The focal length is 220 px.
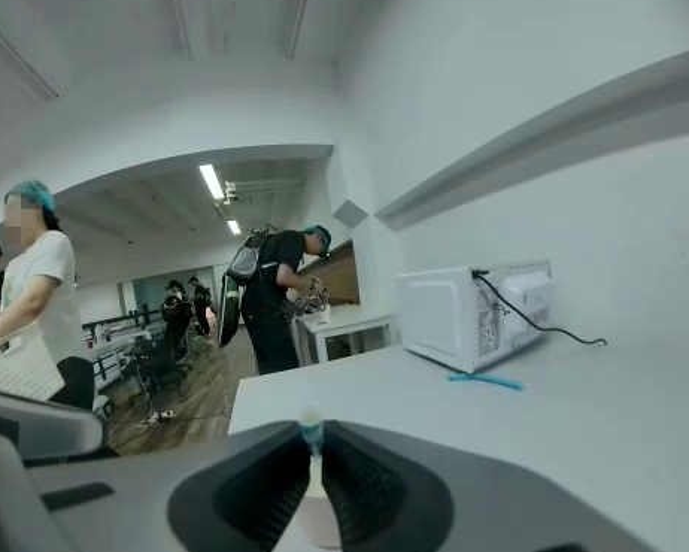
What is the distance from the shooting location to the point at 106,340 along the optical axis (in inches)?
62.90

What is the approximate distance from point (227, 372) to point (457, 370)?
2974 millimetres

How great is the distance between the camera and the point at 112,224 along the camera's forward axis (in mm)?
3490

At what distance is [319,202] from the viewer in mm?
3305

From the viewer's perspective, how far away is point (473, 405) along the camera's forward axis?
1.207 ft

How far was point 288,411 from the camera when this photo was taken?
41.4 cm

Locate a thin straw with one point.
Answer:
(307, 430)

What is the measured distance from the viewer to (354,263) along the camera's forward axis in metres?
2.707

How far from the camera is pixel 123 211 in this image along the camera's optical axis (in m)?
3.397

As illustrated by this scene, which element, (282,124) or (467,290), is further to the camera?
(282,124)

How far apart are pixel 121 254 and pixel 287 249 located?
5290mm

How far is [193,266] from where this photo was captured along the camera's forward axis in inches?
172.14

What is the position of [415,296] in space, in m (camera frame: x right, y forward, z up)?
(0.202, 0.635, -0.054)

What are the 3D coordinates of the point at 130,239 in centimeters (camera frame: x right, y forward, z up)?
(-482.4, 385.8, 102.6)

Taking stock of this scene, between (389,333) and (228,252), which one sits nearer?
(389,333)

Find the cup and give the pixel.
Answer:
(321, 519)

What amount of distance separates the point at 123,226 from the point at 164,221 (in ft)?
3.517

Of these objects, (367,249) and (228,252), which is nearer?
(367,249)

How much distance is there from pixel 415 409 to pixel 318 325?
1042mm
